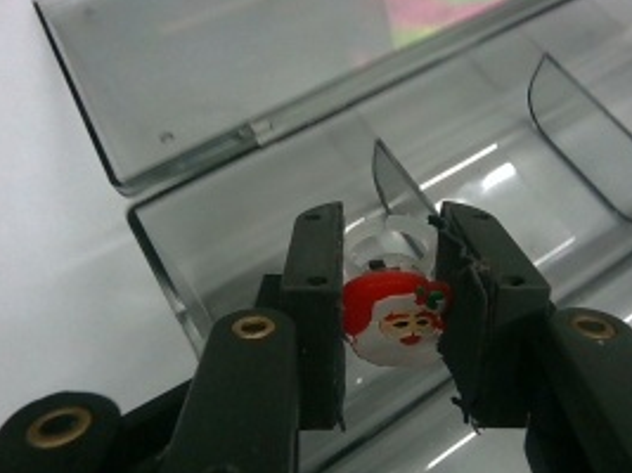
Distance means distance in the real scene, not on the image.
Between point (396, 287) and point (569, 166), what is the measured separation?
4.18 inches

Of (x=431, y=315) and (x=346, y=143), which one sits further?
(x=346, y=143)

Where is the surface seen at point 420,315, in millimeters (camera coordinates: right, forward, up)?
(17, 83, -13)

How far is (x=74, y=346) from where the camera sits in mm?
139

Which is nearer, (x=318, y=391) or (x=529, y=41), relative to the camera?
(x=318, y=391)

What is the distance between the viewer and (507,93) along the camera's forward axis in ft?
0.552

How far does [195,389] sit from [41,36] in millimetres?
175

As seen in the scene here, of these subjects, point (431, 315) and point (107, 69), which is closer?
point (431, 315)

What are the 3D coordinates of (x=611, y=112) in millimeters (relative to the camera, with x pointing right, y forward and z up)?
(99, 166, 42)

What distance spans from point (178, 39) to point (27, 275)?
0.304ft

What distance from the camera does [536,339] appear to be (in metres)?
0.072

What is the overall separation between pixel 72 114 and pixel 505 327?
155 millimetres

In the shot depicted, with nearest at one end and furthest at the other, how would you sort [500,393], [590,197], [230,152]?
[500,393] → [230,152] → [590,197]

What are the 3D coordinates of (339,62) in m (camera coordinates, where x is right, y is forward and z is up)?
(0.008, 0.175, 0.059)

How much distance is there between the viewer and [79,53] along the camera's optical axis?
17.8 centimetres

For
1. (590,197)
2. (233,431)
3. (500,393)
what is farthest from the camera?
(590,197)

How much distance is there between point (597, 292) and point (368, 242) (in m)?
0.080

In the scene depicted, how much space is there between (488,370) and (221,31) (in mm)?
153

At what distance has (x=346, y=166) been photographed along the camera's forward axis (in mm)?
154

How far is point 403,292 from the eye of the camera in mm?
80

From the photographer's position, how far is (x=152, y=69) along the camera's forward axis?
0.175 metres

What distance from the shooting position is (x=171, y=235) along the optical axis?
5.76 inches

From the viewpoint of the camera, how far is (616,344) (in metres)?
0.066
